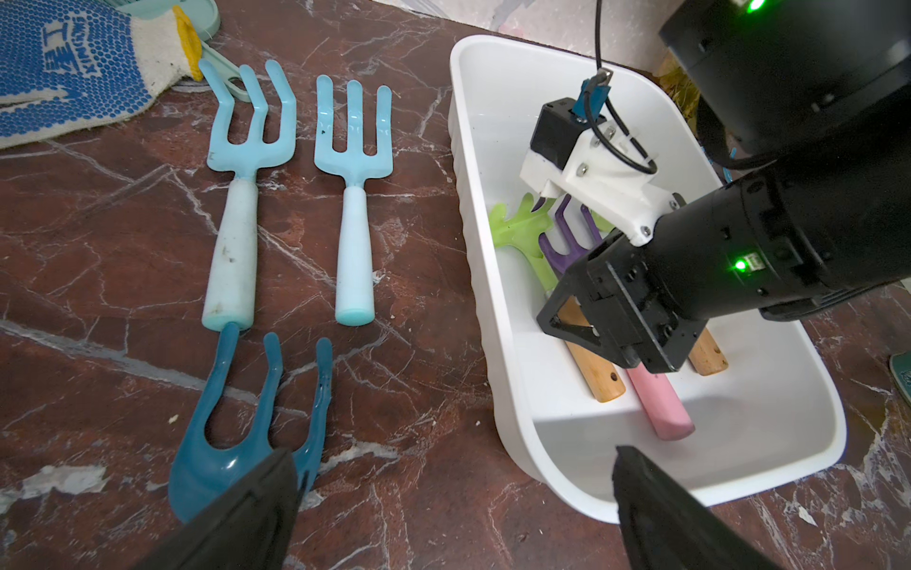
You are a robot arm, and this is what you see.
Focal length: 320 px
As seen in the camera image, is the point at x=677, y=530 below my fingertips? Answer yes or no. Yes.
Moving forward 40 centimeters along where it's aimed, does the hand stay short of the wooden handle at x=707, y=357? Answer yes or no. no
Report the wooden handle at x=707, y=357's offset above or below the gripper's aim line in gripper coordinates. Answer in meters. Shift 0.085 meters down.
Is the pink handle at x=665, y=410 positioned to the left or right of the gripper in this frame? Right, no doubt.
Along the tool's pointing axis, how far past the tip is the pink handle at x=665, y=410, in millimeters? Still 107 millimeters.
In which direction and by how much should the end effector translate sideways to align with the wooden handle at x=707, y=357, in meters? Approximately 0.213 meters to the right.
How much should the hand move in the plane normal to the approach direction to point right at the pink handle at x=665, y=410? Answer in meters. The gripper should go 0.156 meters to the right and 0.096 meters down.
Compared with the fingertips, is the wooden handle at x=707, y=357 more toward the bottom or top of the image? The wooden handle at x=707, y=357 is closer to the top edge than the fingertips.
